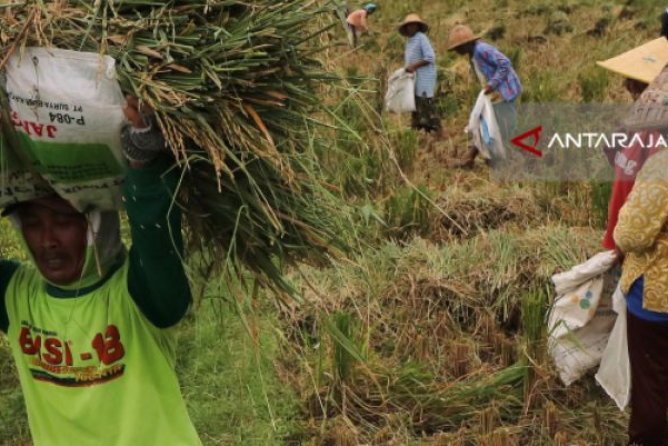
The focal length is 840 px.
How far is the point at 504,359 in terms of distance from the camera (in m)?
4.04

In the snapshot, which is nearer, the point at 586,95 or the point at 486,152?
the point at 486,152

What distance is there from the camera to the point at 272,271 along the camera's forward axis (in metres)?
1.76

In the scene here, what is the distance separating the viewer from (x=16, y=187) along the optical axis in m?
1.71

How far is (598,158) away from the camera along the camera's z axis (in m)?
6.29

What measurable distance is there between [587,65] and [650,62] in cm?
681

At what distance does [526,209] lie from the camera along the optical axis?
539 cm

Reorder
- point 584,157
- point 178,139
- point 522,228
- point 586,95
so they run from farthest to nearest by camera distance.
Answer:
point 586,95, point 584,157, point 522,228, point 178,139

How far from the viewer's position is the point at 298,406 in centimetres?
376

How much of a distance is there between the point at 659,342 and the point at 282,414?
1546 millimetres

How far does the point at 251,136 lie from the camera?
152 cm

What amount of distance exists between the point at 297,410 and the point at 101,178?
2320 millimetres

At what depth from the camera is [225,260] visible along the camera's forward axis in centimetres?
176

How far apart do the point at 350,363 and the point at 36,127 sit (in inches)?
96.8

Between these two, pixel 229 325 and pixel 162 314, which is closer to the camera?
pixel 162 314

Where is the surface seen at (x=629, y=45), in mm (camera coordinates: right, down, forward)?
(3907, -2375, 11380)

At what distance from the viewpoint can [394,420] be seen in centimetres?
361

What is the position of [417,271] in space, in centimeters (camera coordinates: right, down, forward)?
(43, 25, 450)

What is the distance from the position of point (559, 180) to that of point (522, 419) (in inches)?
99.5

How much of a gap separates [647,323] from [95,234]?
2.15m

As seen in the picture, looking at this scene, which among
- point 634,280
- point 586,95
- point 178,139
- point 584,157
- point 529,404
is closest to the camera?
point 178,139

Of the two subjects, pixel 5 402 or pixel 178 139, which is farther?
pixel 5 402

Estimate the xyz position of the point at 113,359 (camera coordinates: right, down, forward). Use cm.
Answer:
(-50, 31, 190)
